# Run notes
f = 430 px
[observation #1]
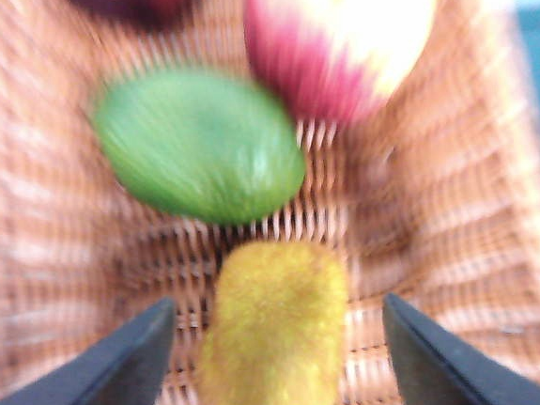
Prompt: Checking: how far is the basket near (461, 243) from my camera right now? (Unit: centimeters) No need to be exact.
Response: 17

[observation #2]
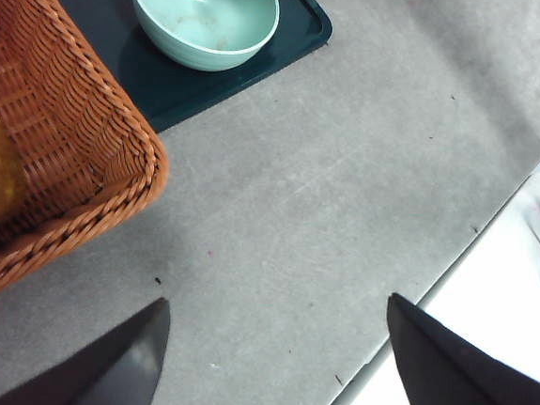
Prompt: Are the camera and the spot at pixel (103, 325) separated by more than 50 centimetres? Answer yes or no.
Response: no

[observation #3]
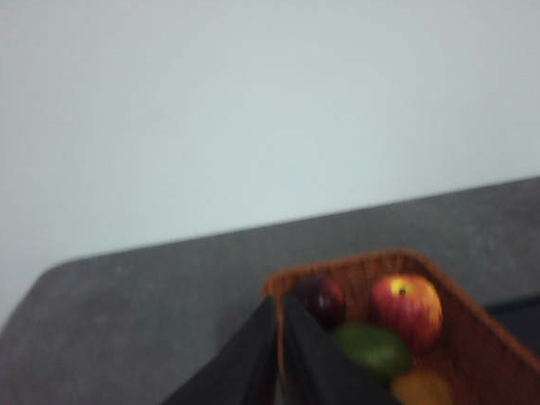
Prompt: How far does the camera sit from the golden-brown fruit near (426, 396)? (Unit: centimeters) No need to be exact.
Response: 31

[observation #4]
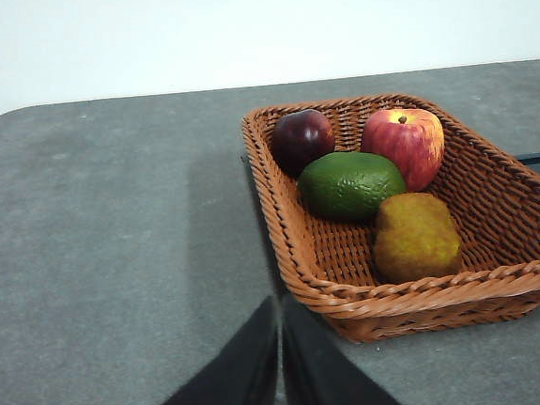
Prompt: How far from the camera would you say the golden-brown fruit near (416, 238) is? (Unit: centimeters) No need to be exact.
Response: 26

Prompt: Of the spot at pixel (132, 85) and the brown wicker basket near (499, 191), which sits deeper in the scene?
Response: spot at pixel (132, 85)

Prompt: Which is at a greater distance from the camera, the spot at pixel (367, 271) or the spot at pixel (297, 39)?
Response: spot at pixel (297, 39)

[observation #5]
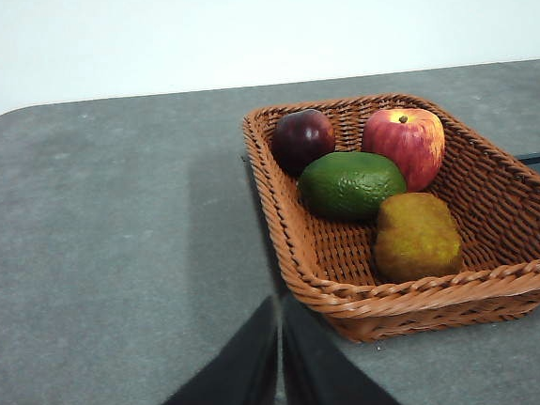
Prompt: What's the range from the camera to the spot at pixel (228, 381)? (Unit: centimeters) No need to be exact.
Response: 8

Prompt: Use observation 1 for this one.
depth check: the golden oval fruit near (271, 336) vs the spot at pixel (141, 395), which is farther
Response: golden oval fruit near (271, 336)

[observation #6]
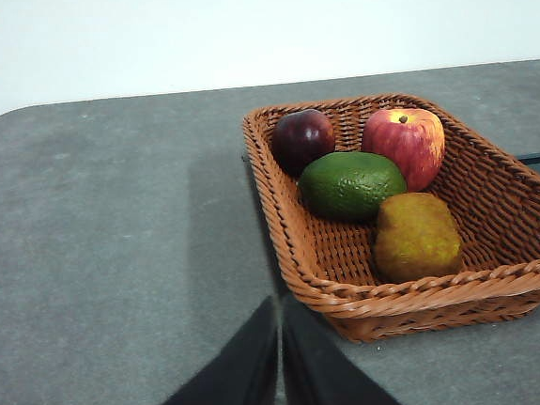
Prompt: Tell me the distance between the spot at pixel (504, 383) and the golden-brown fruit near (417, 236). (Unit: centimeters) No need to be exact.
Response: 9

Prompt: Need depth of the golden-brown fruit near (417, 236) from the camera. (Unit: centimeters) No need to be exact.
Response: 26

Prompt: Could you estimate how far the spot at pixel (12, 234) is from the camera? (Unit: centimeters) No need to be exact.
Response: 37

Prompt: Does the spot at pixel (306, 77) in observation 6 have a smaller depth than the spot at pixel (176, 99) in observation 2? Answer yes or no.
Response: no

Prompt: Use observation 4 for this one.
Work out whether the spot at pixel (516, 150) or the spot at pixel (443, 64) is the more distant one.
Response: spot at pixel (443, 64)

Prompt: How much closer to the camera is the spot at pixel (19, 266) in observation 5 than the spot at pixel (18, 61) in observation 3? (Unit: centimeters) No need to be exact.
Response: 29

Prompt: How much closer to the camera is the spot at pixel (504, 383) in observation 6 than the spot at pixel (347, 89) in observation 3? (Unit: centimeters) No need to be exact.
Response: 49

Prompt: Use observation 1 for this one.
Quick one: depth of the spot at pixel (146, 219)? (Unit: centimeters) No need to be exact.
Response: 19

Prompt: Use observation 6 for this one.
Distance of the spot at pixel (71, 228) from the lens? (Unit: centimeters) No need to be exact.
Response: 38

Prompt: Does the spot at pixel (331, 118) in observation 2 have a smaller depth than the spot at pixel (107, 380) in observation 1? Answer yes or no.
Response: no

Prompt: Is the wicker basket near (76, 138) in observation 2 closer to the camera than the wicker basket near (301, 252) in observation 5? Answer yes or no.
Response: no

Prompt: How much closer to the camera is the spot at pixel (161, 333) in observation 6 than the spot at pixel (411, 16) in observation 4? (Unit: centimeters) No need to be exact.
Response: 43

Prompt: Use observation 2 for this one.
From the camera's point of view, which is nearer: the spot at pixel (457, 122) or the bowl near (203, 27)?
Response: bowl near (203, 27)

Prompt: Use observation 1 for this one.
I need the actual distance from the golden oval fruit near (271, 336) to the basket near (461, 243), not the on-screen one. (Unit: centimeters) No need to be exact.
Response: 9

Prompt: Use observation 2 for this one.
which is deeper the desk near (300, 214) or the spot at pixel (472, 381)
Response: desk near (300, 214)

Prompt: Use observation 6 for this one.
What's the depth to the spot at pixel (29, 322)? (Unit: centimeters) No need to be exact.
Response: 29

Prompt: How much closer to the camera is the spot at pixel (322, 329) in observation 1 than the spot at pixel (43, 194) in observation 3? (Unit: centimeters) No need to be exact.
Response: 55

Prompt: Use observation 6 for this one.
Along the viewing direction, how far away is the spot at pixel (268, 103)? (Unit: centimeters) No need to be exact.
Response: 64

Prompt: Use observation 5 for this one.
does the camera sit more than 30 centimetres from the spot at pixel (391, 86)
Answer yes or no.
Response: yes

